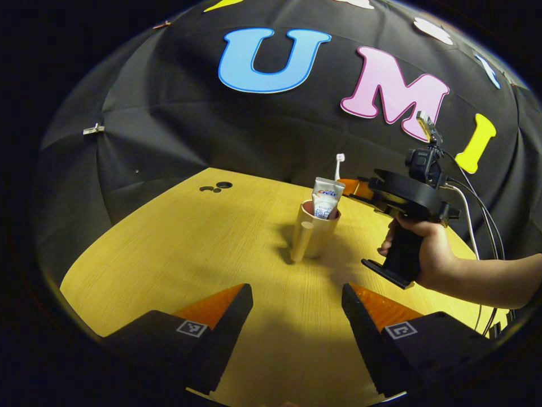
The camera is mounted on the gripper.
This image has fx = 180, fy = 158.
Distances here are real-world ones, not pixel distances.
How far off is the point at [328, 139] from the point at [153, 227]? 54.2 cm
Tell me the distance between the camera and the point at [298, 92]. 42.5 cm
The point at [338, 340] — depth? 16.4 cm
Distance between the point at [298, 92] and the point at [338, 340] please 62.9 cm
